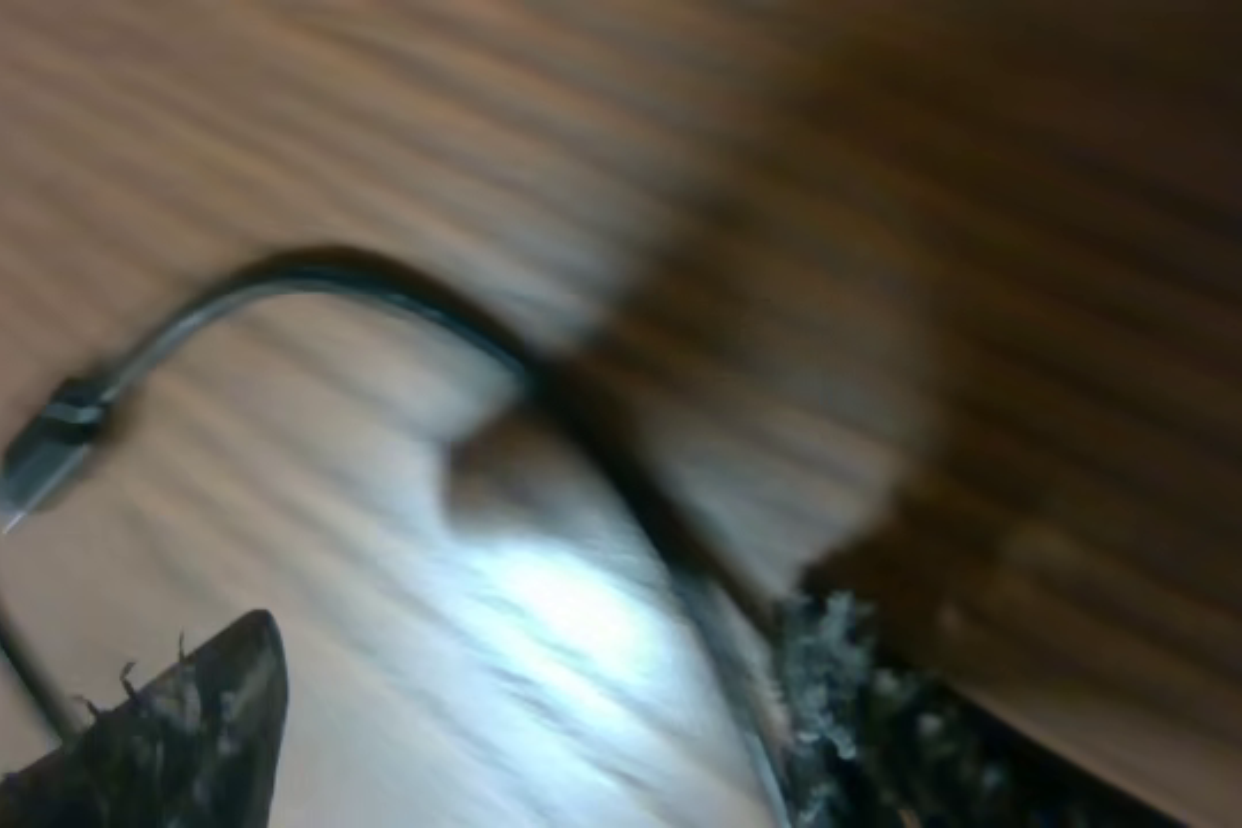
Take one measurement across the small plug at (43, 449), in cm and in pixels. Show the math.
Actual size ≈ 1.4 cm
Edge pixels: (21, 430), (75, 476)
Size in the image = √((75 - 21)² + (476 - 430)²) = 71 px
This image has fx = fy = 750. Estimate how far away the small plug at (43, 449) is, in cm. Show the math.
Distance from the camera = focal length · actual size / size in the image = 750 · 1.4 / 71 = 14.8 cm
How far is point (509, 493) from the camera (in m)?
0.11
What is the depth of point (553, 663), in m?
0.12
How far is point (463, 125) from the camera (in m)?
0.09
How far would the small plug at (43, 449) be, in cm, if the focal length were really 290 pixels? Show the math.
Distance from the camera = focal length · actual size / size in the image = 290 · 1.4 / 71 = 5.7 cm
